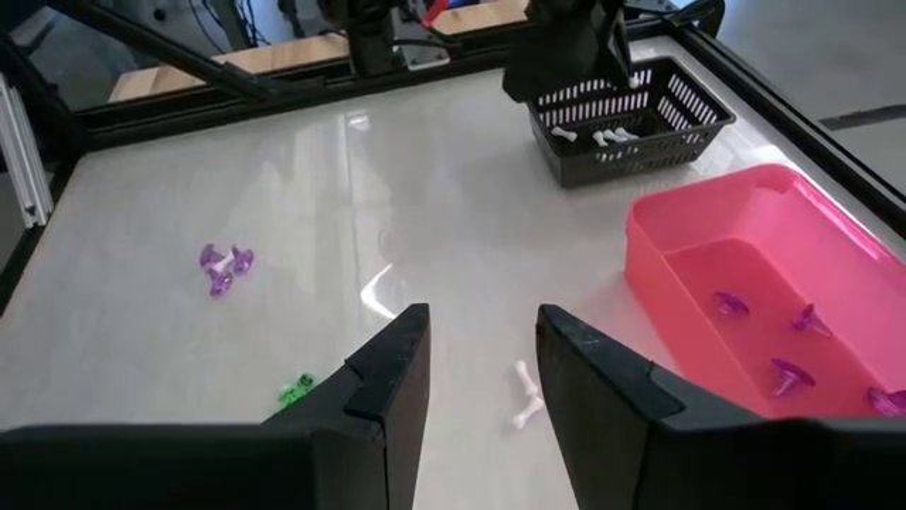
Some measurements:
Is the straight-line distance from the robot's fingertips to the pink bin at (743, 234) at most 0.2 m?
no
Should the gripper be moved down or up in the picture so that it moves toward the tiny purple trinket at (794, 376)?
down
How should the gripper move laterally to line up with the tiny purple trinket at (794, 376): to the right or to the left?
right
